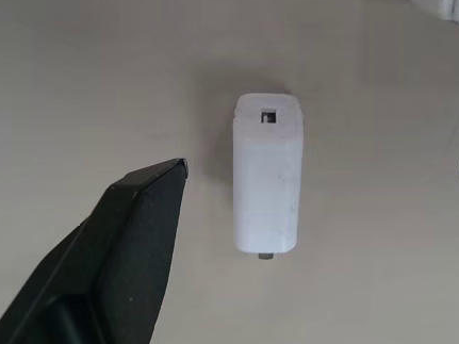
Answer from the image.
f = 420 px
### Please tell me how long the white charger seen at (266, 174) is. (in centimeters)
Somewhere around 5.5 cm.

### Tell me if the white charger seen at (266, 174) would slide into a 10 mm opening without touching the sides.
No

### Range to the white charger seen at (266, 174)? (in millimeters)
The depth is 130 mm.

